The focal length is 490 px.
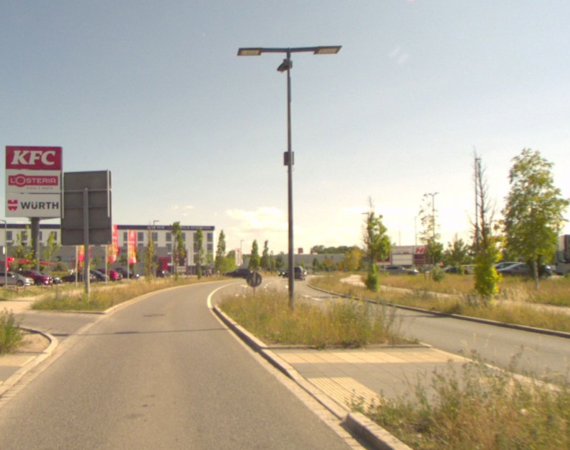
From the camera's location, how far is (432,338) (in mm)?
12485

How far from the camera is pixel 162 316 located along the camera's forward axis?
16237mm

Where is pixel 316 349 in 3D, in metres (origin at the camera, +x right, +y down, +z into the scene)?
(0.45, 2.23, 9.11)

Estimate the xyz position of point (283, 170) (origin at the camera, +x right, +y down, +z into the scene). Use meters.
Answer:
(-0.21, -1.36, 13.05)

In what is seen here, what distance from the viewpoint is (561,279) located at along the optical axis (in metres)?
34.2

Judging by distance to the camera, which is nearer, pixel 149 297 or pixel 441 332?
pixel 441 332

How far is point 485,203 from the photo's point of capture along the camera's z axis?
1864cm

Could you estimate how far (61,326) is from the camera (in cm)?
1289

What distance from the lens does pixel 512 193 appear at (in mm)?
28712

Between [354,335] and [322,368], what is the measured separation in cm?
155

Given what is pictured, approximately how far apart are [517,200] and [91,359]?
24.5 m

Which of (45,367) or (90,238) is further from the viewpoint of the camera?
(90,238)

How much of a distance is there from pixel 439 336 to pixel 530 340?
186 cm

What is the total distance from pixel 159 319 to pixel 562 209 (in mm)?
21105

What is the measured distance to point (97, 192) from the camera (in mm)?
22030

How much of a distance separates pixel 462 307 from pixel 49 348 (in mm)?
14237

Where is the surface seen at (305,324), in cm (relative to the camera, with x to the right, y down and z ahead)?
(31, 218, 1112)

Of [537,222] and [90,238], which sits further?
[537,222]

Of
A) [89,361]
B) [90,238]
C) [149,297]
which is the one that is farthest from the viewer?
[149,297]

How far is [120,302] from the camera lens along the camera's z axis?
20667mm

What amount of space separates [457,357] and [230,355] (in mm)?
4121

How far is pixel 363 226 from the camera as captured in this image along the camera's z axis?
2919cm

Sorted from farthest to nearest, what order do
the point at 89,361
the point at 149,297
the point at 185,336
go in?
the point at 149,297, the point at 185,336, the point at 89,361
